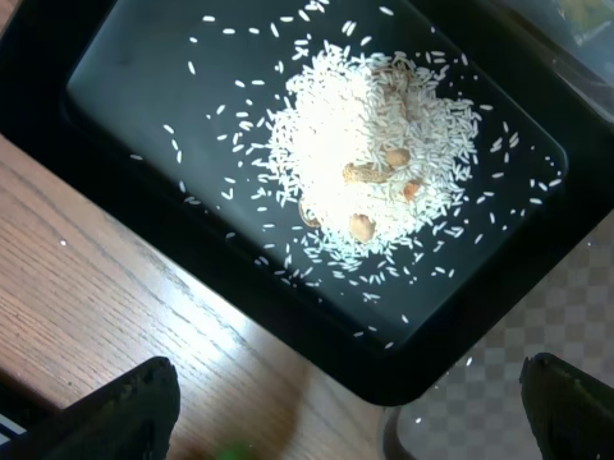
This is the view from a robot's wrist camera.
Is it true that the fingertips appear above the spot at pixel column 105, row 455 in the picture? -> yes
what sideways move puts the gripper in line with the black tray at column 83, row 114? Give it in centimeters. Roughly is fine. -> 15 cm left
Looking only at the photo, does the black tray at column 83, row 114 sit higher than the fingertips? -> yes
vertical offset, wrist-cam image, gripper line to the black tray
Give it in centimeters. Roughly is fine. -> 3 cm up
